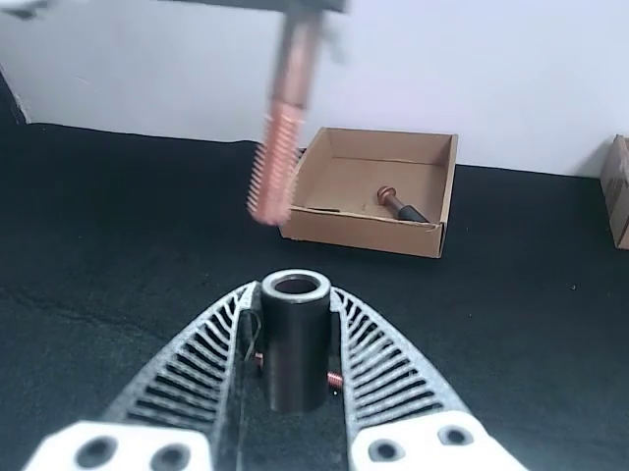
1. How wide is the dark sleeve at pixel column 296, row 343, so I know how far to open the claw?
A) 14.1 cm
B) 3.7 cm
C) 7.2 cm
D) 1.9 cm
D
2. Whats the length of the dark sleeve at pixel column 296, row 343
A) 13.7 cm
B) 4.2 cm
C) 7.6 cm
B
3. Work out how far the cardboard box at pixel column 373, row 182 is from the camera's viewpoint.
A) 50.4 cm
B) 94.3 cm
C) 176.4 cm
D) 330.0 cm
A
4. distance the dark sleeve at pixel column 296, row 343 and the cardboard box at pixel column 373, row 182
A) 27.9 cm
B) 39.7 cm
B
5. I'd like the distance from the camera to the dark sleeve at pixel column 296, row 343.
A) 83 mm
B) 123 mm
B
